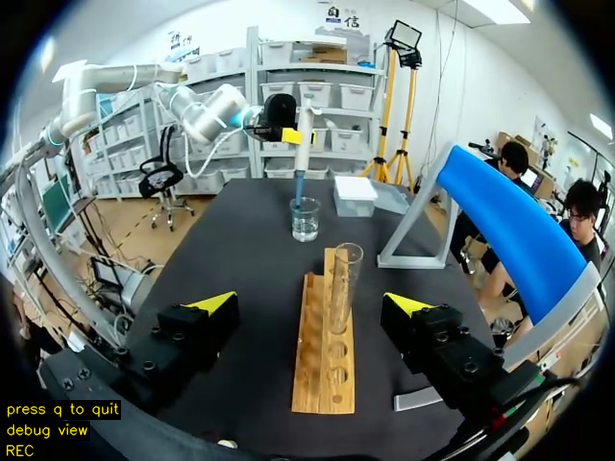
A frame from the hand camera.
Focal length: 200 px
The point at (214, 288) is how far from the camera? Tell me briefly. Roughly 343 millimeters from the viewpoint.
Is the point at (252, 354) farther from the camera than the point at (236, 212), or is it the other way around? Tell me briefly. The point at (236, 212) is further away.
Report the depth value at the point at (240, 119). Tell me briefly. Close to 491 millimeters.
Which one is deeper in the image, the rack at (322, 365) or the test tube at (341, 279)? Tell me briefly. The farther one is the rack.
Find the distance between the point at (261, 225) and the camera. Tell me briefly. The depth is 508 millimeters.
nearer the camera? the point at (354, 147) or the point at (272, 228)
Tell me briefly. Looks like the point at (272, 228).
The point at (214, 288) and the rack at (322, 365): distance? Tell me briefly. I get 259 millimeters.
